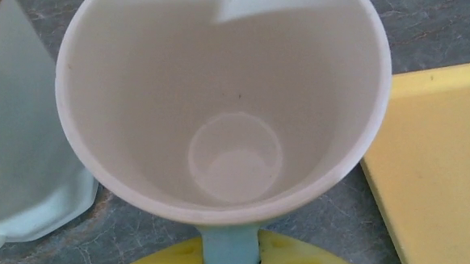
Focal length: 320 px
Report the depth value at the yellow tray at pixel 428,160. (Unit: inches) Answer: 6.7 inches
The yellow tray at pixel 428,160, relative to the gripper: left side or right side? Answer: Right
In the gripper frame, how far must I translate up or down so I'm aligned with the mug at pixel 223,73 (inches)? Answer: Up by 1.4 inches
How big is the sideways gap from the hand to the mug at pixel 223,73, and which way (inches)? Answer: Left by 0.2 inches
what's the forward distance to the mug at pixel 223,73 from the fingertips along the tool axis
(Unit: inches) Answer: 2.3 inches
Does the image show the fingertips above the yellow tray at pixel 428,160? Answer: No
